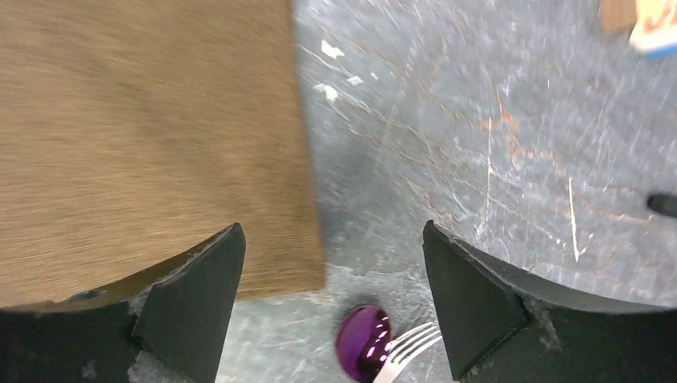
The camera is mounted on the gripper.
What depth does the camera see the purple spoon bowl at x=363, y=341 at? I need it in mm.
The purple spoon bowl at x=363, y=341 sits about 219 mm away.
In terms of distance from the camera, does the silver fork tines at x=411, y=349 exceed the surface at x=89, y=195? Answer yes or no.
yes
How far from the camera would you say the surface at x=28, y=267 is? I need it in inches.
6.7 in or so.
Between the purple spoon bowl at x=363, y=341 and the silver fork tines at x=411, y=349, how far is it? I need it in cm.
I get 4.4 cm.
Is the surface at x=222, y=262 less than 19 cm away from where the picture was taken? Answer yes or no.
yes
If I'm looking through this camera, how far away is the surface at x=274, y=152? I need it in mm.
That's 201 mm.
